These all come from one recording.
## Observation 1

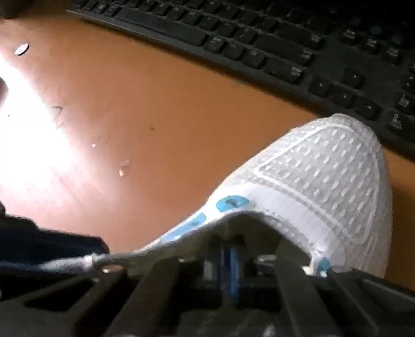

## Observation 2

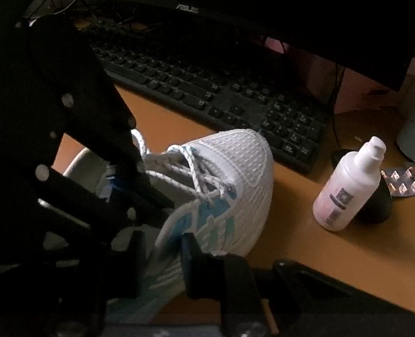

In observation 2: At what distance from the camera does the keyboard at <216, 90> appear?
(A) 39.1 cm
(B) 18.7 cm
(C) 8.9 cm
A
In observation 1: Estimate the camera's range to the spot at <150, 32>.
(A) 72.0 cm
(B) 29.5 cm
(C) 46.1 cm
B
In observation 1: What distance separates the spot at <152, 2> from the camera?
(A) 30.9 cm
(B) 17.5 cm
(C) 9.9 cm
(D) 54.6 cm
A
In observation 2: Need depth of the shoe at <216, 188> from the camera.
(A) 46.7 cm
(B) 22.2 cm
B
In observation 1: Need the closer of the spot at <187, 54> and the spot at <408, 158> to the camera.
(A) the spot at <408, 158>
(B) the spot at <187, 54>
A
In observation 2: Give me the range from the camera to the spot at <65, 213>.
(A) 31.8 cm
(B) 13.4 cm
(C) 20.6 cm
B
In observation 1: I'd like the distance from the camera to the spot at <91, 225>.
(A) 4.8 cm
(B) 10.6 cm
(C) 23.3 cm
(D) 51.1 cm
C
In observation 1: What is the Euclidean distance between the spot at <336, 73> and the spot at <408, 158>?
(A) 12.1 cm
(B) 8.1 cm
B
